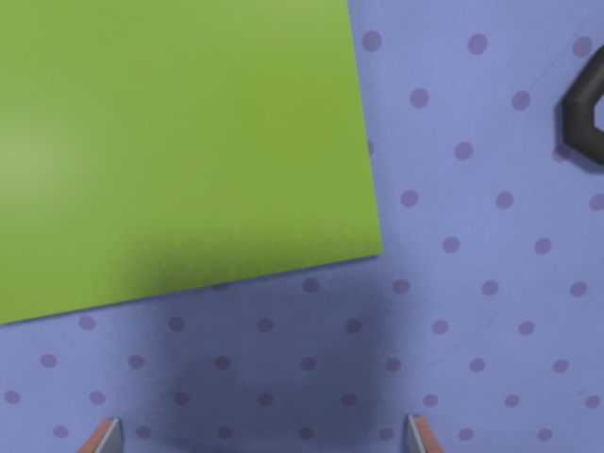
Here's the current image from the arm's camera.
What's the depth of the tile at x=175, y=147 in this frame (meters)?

0.083m

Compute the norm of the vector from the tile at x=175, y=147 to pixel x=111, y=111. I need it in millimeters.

13mm

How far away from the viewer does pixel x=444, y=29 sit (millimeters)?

83mm

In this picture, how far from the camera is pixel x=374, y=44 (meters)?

0.083m

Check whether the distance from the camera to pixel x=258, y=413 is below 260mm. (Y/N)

Y

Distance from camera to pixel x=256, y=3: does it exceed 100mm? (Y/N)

N

